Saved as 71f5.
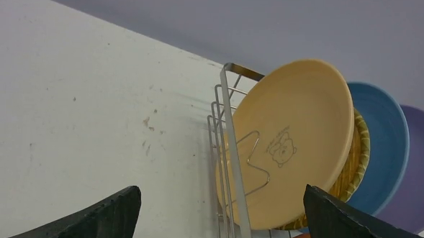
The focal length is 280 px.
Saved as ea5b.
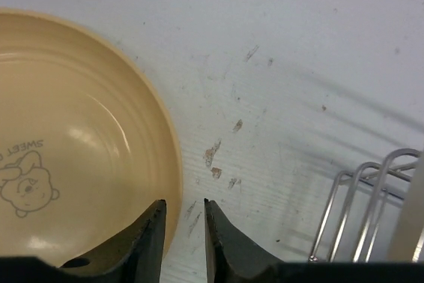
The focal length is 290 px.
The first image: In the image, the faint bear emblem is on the right.
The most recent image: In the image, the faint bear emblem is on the left.
